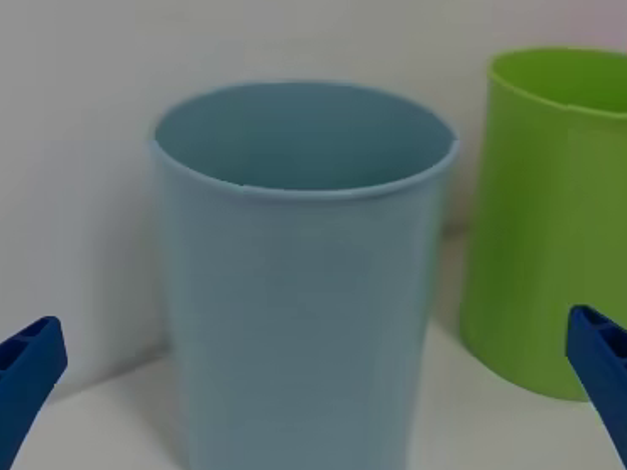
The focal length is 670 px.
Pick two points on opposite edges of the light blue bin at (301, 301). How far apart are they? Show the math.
Physical span ~ 13.9 cm
Edge pixels: (168, 307), (426, 307)
Span in the image = 426 - 168 = 258 px
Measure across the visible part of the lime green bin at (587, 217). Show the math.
Physical span ~ 26.4 cm
Edge pixels: (571, 401), (614, 52)
Span in the image = sqrt((614 - 571)**2 + (401 - 52)**2) = 352 px
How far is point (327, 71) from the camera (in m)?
0.506
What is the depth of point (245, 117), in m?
0.419
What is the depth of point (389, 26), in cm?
52.4
